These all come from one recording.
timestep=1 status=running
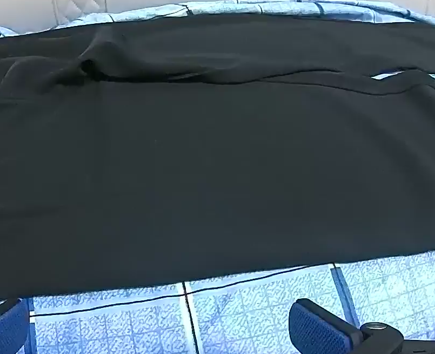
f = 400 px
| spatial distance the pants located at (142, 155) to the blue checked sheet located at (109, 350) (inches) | 6.0 |
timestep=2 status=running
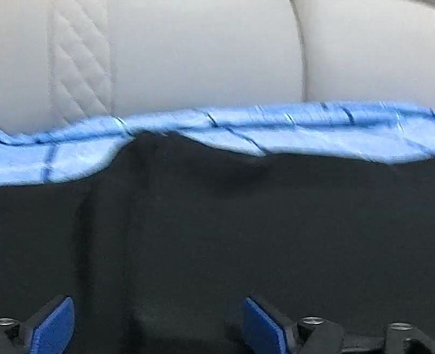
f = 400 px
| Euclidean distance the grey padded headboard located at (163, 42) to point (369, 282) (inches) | 17.6 |
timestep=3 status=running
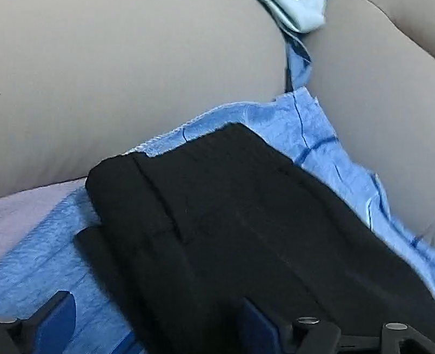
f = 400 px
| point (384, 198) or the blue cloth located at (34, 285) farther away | point (384, 198) |
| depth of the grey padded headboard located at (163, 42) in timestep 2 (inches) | 20.9 |
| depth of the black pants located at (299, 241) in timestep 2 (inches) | 8.2 |
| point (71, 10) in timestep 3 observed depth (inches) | 7.5 |
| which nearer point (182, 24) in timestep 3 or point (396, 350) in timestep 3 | point (396, 350) in timestep 3 |
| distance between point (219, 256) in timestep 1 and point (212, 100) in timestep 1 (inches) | 6.2 |
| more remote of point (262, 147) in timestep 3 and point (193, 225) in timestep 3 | point (262, 147) in timestep 3 |
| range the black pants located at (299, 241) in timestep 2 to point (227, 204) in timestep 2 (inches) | 2.0 |
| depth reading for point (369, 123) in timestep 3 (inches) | 21.2 |
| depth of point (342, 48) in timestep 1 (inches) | 18.0 |
